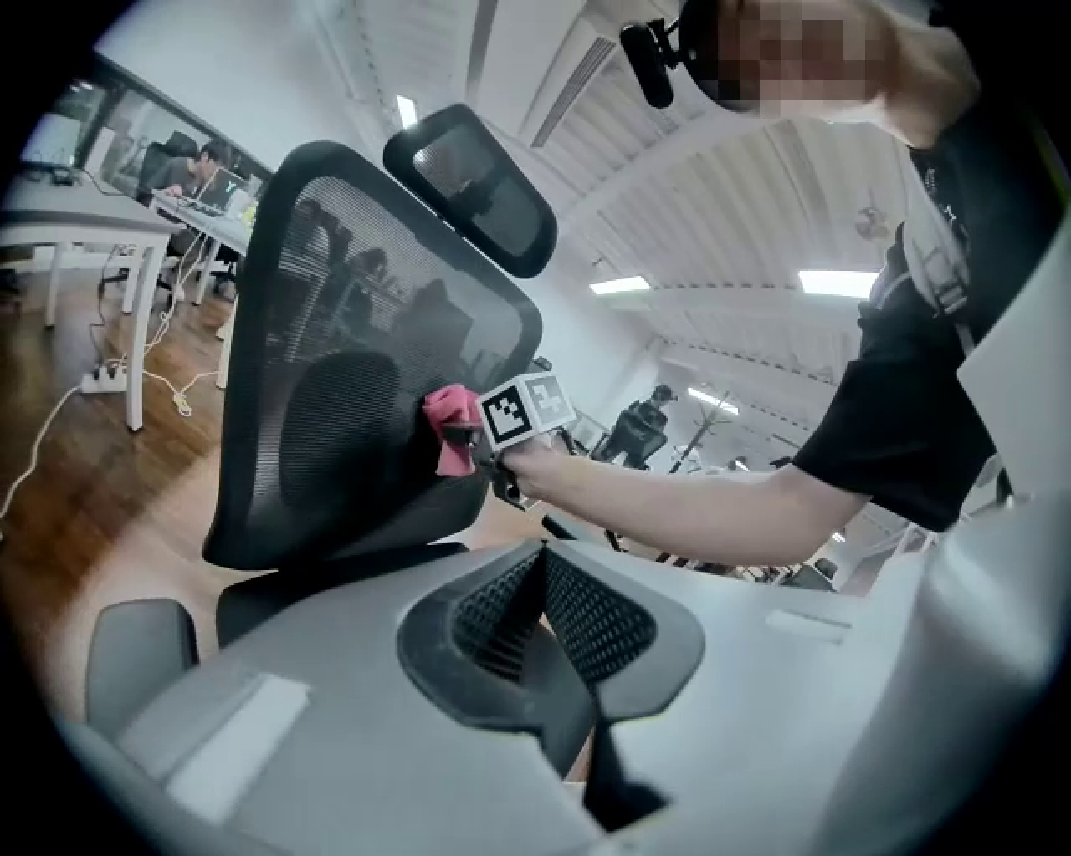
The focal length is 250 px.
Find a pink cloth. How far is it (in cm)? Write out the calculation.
Location: (452, 405)
Endpoints: (448, 385), (455, 477)
Span in the image = √((455 − 448)² + (477 − 385)²) = 92 px
Physical span ≈ 13.7 cm
Distance from the camera = focal length × physical span / span in the image = 250 × 13.7 / 92 = 37.2 cm
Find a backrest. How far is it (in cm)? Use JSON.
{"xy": [365, 308], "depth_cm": 24.5}
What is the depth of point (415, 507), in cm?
36.4
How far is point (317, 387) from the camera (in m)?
0.221
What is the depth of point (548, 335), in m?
3.840
